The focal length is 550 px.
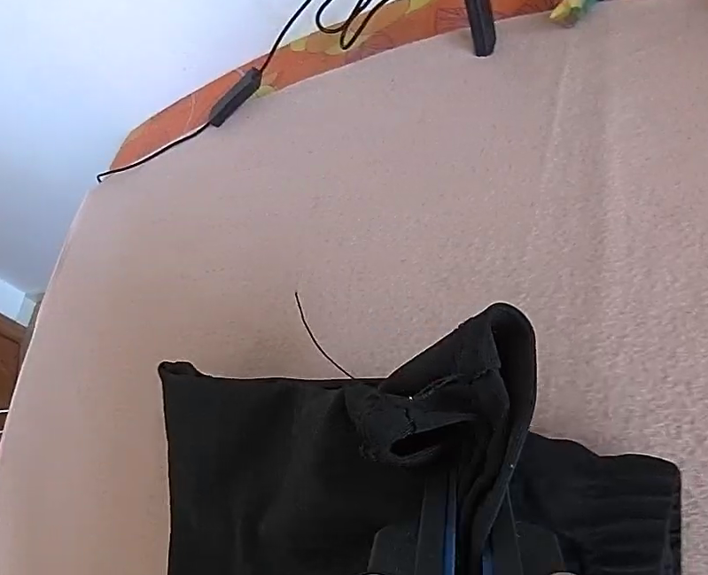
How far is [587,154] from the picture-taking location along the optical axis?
0.235 meters

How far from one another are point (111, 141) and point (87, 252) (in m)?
0.237

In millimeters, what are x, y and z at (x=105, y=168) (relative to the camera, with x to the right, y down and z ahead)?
(-391, -188, 776)

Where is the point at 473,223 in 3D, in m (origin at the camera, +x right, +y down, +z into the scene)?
(0.056, -0.031, 0.255)

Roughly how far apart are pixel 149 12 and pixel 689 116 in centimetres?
49.4

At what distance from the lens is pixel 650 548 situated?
0.123 meters

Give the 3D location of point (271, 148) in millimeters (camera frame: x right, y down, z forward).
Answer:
(-63, -103, 397)

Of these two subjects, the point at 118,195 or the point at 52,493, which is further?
the point at 118,195

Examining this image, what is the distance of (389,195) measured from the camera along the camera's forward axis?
0.976 ft

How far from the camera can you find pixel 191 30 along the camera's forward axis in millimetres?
490

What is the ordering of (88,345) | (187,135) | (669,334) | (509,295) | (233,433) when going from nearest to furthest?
(669,334), (509,295), (233,433), (88,345), (187,135)

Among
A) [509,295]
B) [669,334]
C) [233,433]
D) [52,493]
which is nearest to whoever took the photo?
[669,334]

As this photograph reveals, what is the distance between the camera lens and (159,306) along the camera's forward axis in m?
0.393

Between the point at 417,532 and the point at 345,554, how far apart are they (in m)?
0.131

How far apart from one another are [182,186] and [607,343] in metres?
0.383

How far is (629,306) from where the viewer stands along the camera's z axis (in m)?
0.191

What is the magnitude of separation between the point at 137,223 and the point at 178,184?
5.9 cm

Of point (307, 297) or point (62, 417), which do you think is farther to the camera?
point (62, 417)

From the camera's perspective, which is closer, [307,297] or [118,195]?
[307,297]

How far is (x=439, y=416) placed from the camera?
111mm

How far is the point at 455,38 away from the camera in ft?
1.110

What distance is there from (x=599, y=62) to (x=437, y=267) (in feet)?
0.480

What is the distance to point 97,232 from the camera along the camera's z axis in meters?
0.554
